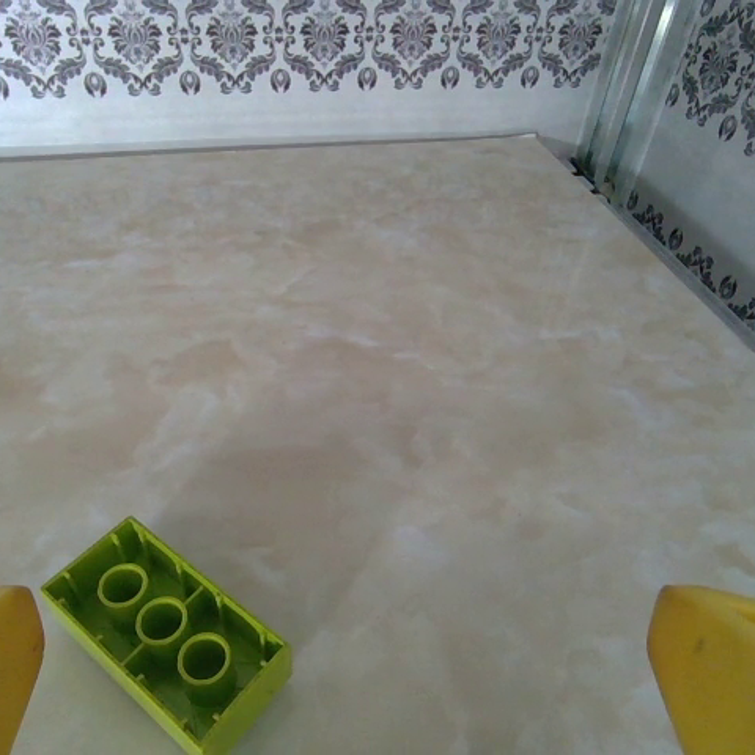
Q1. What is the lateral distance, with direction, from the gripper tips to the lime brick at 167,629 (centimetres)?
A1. Measured sideways from the fingers, the position of the lime brick at 167,629 is 4.9 centimetres to the left.

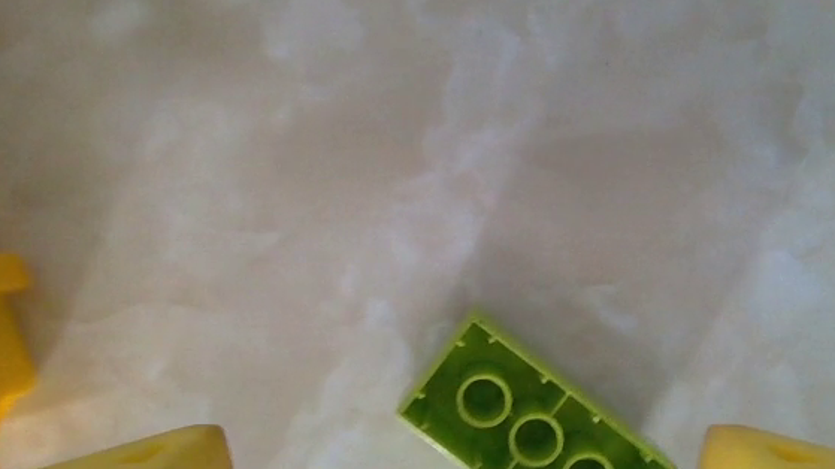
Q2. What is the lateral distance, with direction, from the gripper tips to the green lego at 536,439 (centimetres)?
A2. Measured sideways from the fingers, the position of the green lego at 536,439 is 1.9 centimetres to the right.

